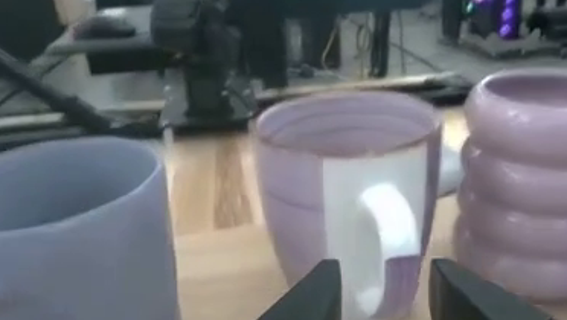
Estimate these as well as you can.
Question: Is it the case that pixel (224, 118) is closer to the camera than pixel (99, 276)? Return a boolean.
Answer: False

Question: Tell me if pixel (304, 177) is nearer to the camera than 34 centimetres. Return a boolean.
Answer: True

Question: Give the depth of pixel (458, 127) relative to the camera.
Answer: ~60.3 centimetres.

